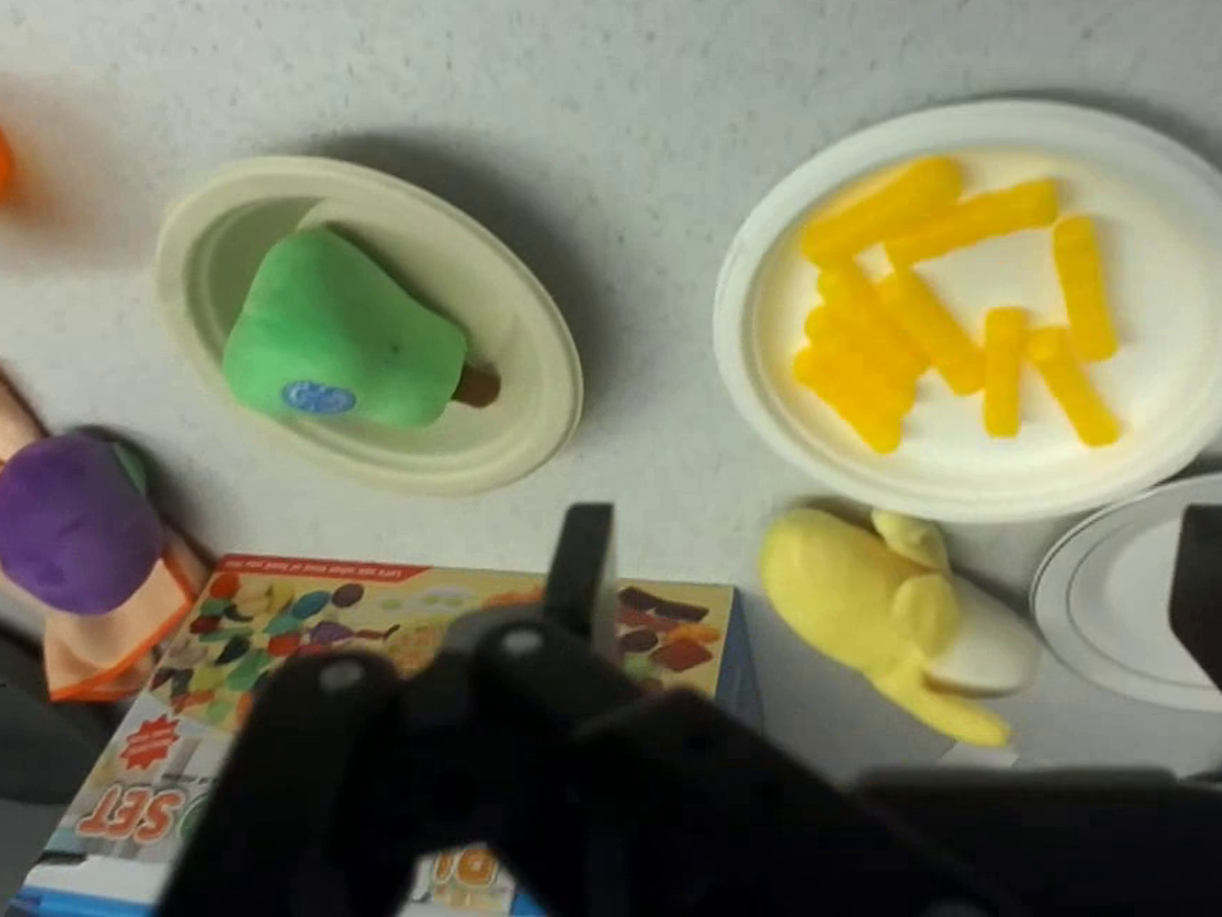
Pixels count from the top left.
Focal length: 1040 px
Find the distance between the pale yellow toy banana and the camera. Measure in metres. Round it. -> ~0.41 m
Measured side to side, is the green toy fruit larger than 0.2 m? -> No
